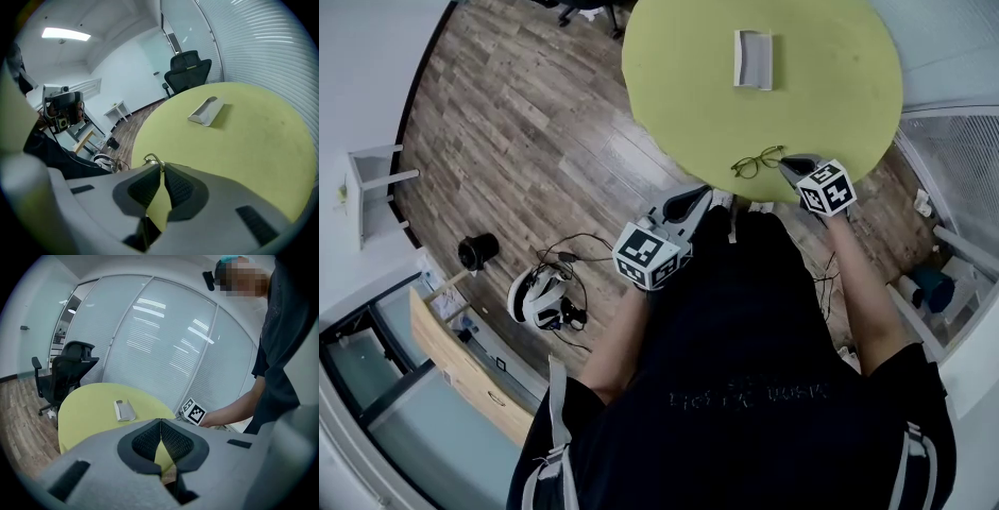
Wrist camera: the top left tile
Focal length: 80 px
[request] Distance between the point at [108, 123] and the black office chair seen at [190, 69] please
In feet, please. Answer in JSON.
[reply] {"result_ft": 10.9}
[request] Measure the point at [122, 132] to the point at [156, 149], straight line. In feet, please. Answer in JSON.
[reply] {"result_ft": 8.0}
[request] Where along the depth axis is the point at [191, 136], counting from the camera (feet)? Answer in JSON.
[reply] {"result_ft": 0.7}
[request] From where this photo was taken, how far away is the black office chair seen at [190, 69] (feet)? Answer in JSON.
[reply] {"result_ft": 1.8}
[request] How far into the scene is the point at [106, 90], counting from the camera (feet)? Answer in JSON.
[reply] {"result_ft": 8.2}
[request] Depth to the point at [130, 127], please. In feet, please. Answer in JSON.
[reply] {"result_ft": 7.6}
